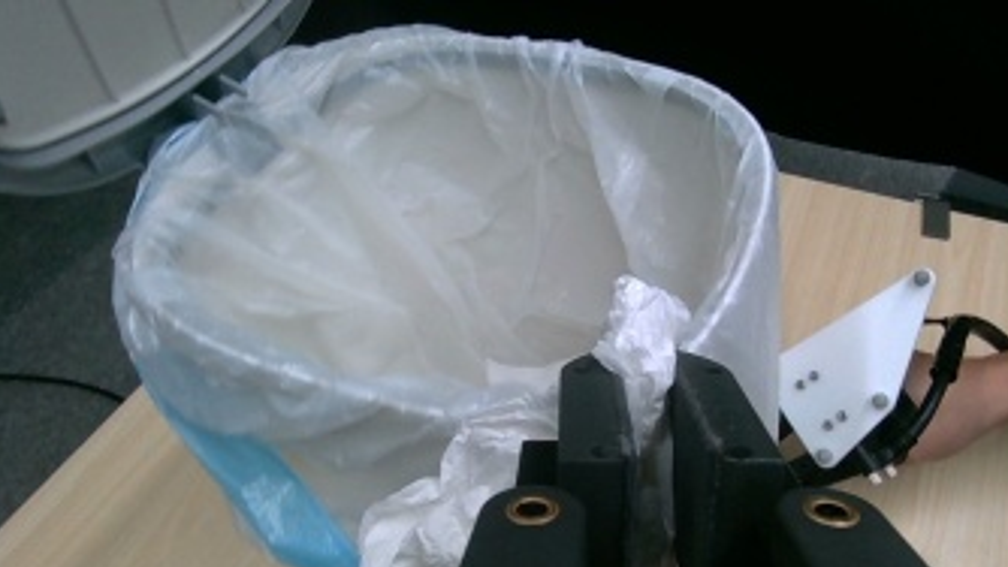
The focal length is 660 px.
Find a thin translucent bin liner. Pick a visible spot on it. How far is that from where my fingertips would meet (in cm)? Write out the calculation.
Where the fingertips would meet: pixel (638, 405), depth ≈ 11.4 cm
Thin translucent bin liner: pixel (396, 215), depth ≈ 33.5 cm
Forward = object depth − fingertip depth = 33.5 − 11.4 = 22.1 cm
Right of the fingertips ≈ -10.5 cm
Down from the fingertips ≈ -8.3 cm
Total distance = √(forward² + right² + down²) = √(22.1² + (-10.5)² + (-8.3)²) = 25.8 cm
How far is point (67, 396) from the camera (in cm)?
134.0
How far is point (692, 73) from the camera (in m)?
1.345
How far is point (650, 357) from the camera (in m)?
0.115
